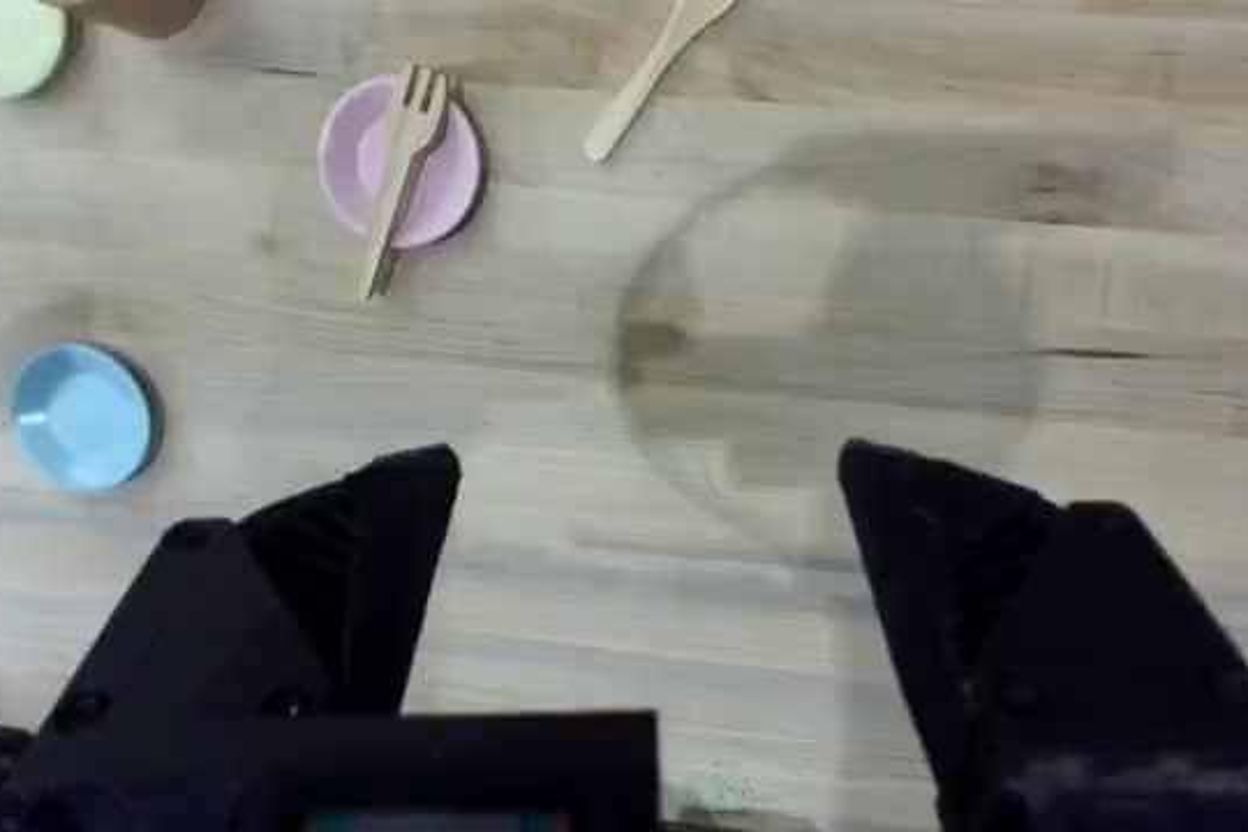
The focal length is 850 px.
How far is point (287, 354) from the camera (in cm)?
43.8
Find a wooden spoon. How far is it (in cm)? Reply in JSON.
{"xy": [618, 114], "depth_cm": 39.4}
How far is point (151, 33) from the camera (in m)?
0.407
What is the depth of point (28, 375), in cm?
44.5
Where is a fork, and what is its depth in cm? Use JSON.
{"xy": [424, 91], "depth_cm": 38.9}
